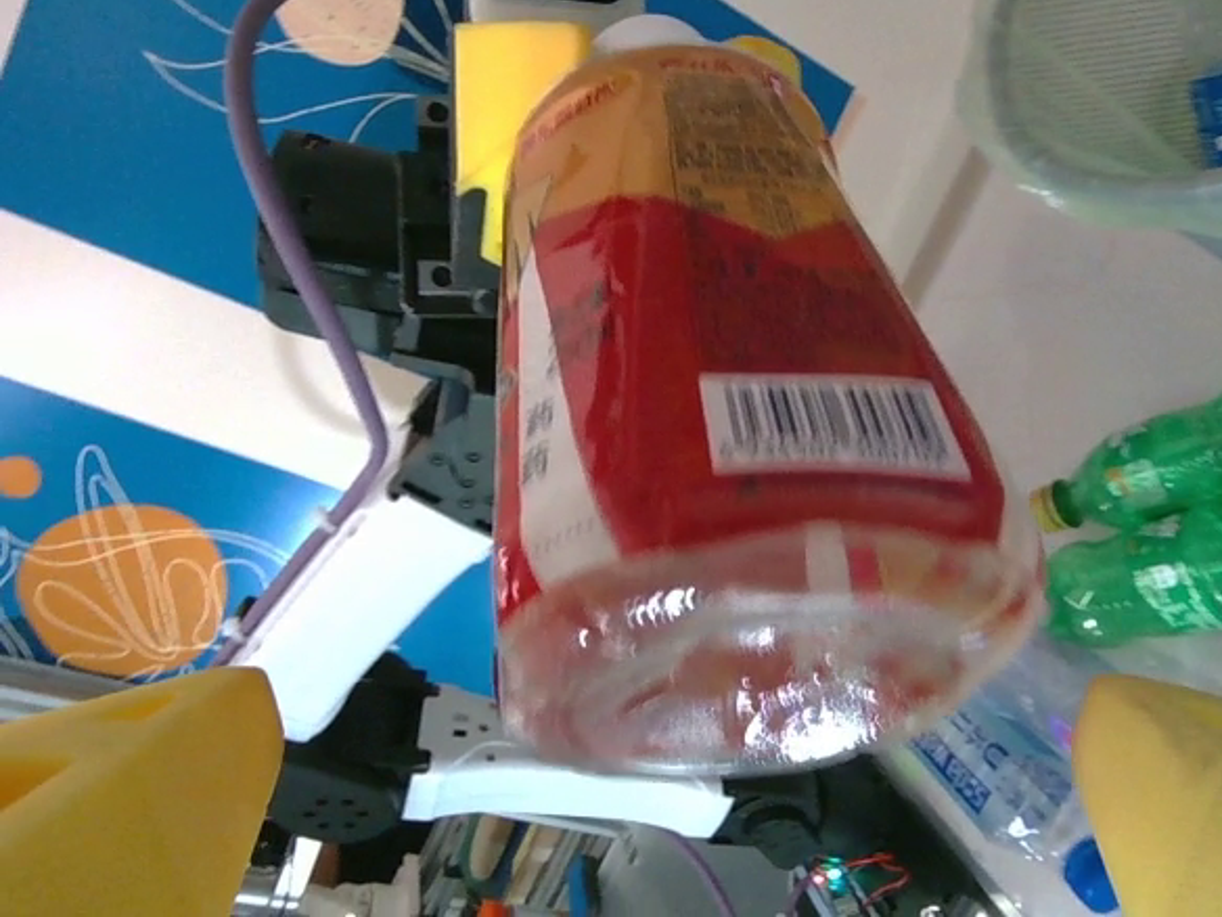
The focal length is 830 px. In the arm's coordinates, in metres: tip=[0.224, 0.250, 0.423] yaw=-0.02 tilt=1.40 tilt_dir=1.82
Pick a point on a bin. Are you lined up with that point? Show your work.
Bin: at (1130, 38)
Spot straight below the gripper: (677, 708)
Gap right in the image ~ 0.070 m
Gap up in the image ~ 0.315 m
Image right, in the arm's axes = (cos(yaw), sin(yaw)) = (cos(-0.02), sin(-0.02)) = (1.000, -0.020)
Image up, in the arm's axes = (-sin(yaw), cos(yaw)) = (0.020, 1.000)
Move = gap right * image right + gap up * image up = 0.070 * (1.000, -0.020) + 0.315 * (0.020, 1.000) = (0.076, 0.314) m
Goal = tip + move = (0.224, 0.250) + (0.076, 0.314) = (0.300, 0.564) m
Length of the move = sqrt(0.076**2 + 0.314**2) = 0.323 m
Lined up (within 0.02 m)? 0.323 >= 0.02, so no
